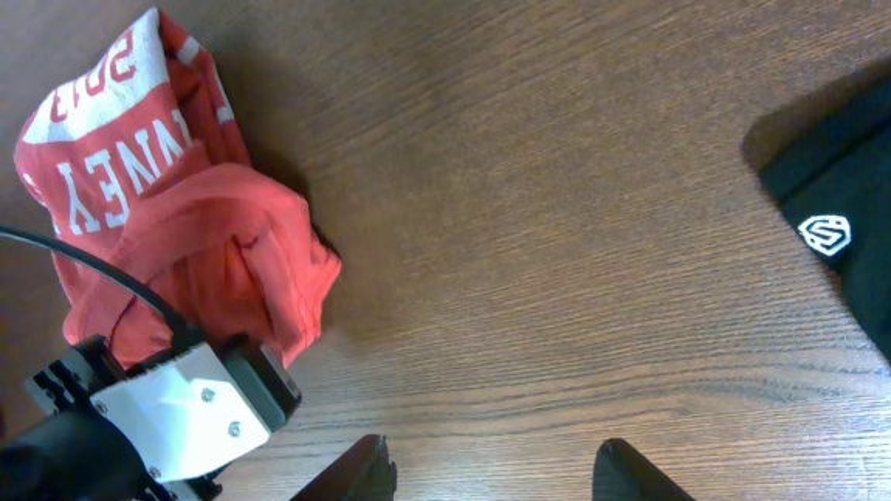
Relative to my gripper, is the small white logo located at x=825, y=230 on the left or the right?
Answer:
right
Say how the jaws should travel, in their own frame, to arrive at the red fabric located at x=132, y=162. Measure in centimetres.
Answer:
left 20.6 centimeters, up 1.3 centimeters, forward 21.2 centimeters
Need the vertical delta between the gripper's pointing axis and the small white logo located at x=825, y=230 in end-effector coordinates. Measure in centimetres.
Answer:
up 0.9 centimeters
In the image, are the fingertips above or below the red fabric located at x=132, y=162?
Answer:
below
